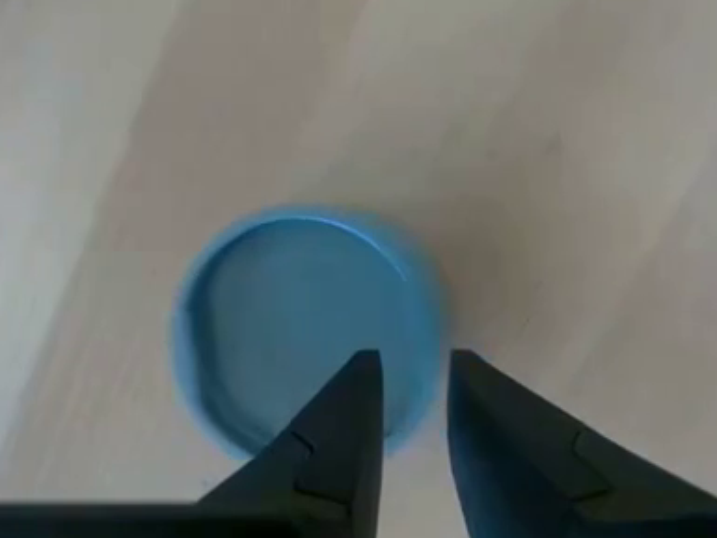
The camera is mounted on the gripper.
the point at [261, 471] range from camera - 64 mm
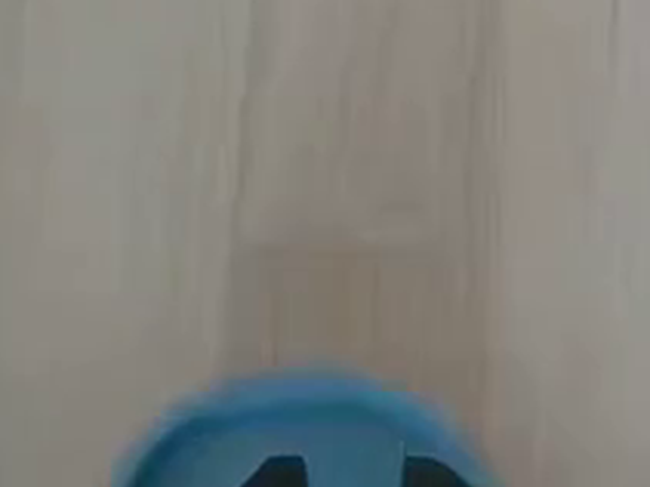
the point at [331, 325] range from camera - 185 mm
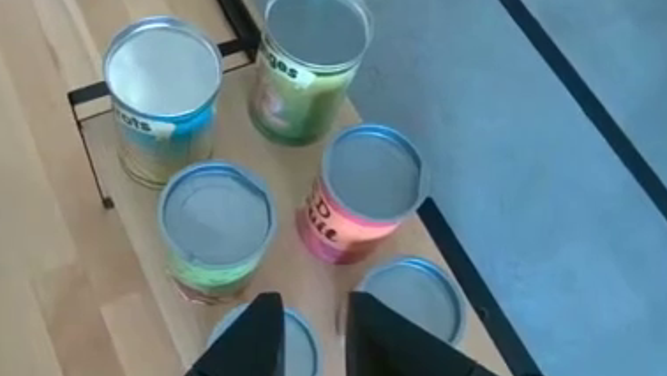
the point at [449, 157] range from camera - 1652 mm
